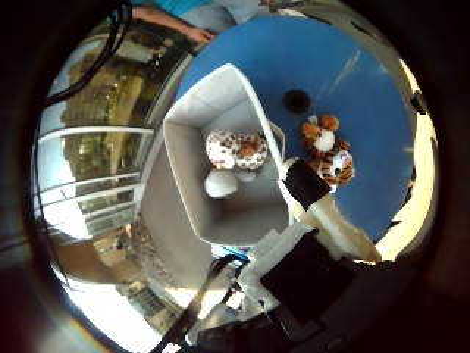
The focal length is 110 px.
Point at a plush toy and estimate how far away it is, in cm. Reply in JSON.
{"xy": [235, 155], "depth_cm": 23.8}
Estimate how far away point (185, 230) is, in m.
1.792
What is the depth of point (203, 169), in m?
0.336
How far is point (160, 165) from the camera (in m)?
1.833
